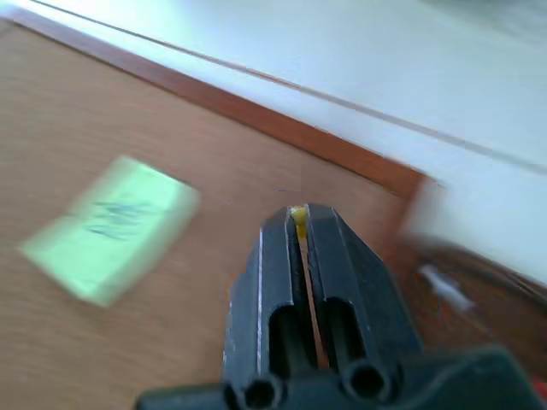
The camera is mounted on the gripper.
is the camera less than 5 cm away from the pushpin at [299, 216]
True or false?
false

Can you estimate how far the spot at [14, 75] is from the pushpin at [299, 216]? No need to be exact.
28 cm

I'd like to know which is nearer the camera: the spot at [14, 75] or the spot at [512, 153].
the spot at [512, 153]

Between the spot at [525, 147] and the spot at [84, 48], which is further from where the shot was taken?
the spot at [84, 48]

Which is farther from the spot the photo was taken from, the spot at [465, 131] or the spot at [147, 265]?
the spot at [465, 131]

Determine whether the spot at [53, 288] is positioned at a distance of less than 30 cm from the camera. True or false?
true

